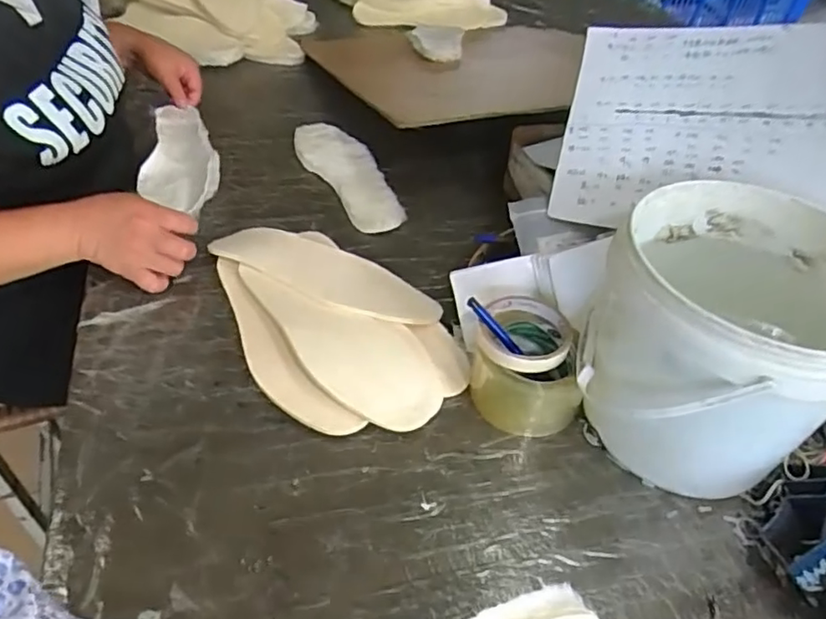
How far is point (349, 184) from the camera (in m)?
0.847
